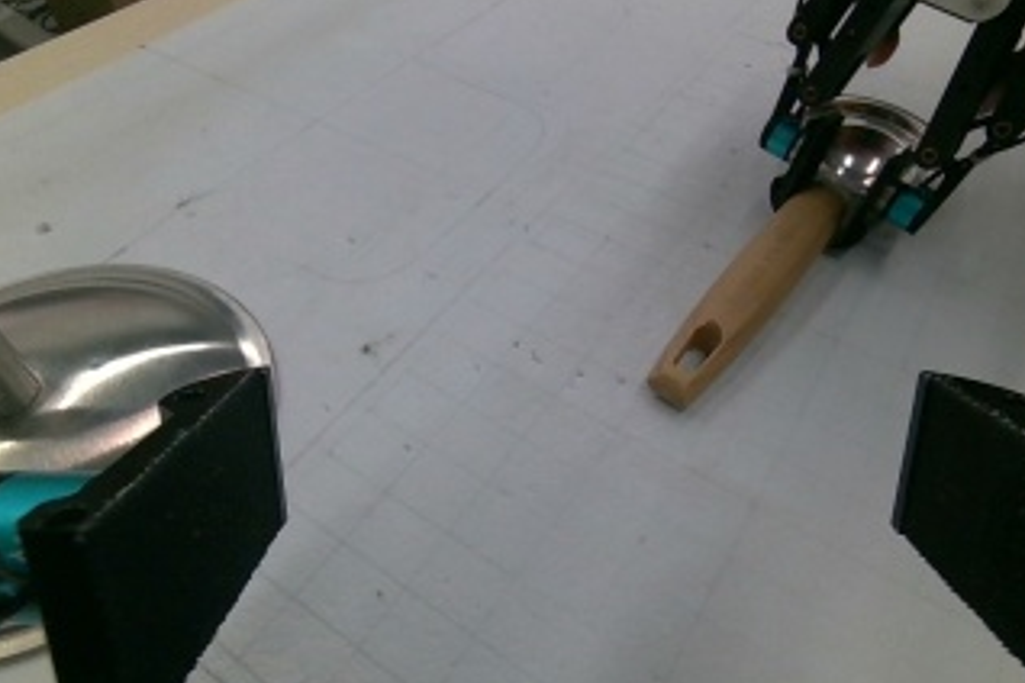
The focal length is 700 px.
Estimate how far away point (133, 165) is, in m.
0.313
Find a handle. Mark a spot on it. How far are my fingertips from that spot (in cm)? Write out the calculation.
Where the fingertips would meet: at (578, 410), depth ≈ 11.4 cm
Handle: at (768, 269), depth ≈ 24.9 cm
Forward = object depth - fingertip depth = 24.9 - 11.4 = 13.5 cm
Right of the fingertips ≈ 7.9 cm
Down from the fingertips ≈ -4.1 cm
Distance = √(forward² + right² + down²) = √(13.5² + 7.9² + (-4.1)²) = 16.2 cm
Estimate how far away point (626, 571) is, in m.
0.198
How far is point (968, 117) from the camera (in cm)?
23.4
